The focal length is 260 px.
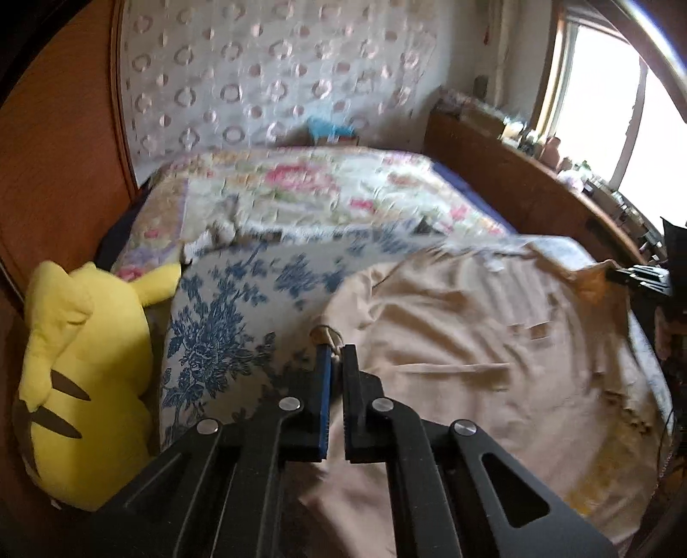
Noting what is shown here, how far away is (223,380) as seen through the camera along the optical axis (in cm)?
15.0

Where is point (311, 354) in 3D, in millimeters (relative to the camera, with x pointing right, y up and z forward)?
(-16, -43, 171)

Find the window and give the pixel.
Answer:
[622,107]

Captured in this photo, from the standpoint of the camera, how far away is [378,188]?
0.963m

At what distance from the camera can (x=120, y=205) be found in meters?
0.674

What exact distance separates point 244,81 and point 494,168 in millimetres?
1712

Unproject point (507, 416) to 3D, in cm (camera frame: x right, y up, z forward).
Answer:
(12.3, -9.2, 14.5)

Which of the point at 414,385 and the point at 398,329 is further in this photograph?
the point at 398,329

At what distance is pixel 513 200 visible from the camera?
1295mm

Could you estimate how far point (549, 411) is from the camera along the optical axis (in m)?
0.145

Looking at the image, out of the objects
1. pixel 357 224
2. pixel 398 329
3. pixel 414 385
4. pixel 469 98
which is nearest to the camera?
pixel 414 385

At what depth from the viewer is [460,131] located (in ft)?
5.018

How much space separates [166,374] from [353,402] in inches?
5.39

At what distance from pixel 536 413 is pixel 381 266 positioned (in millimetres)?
184

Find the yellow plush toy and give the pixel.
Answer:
(81, 381)

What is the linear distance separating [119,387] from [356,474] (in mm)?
351

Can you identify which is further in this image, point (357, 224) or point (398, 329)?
point (357, 224)

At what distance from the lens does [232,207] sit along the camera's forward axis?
755 millimetres

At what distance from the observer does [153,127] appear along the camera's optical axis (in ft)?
4.004
